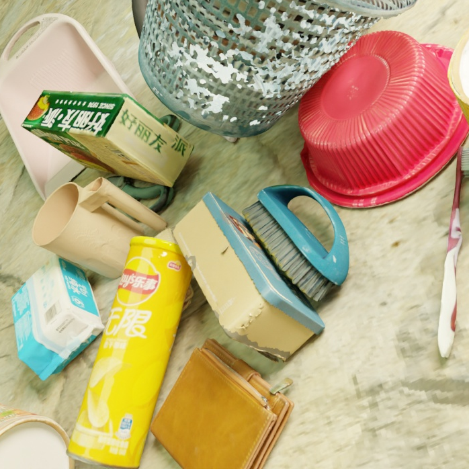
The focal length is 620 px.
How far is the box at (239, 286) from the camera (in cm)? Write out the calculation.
Opposite edges: (187, 212), (294, 352)
Physical span across the view ≈ 16.0 cm
Span in the image = √((294 - 187)² + (352 - 212)²) = 176 px
Depth = focal length × physical span / span in the image = 620 × 16.0 / 176 = 56.4 cm
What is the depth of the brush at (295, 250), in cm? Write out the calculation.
Opposite edges: (269, 186), (340, 285)
Physical span across the view ≈ 11.2 cm
Span in the image = √((340 - 269)² + (285 - 186)²) = 122 px
Depth = focal length × physical span / span in the image = 620 × 11.2 / 122 = 56.9 cm
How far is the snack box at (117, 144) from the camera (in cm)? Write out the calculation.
Opposite edges: (41, 92), (178, 176)
Physical span across the view ≈ 20.8 cm
Span in the image = √((178 - 41)² + (176 - 92)²) = 161 px
Depth = focal length × physical span / span in the image = 620 × 20.8 / 161 = 80.1 cm
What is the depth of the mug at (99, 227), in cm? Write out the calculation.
Opposite edges: (39, 210), (124, 268)
Physical span across the view ≈ 12.3 cm
Span in the image = √((124 - 39)² + (268 - 210)²) = 103 px
Depth = focal length × physical span / span in the image = 620 × 12.3 / 103 = 74.0 cm
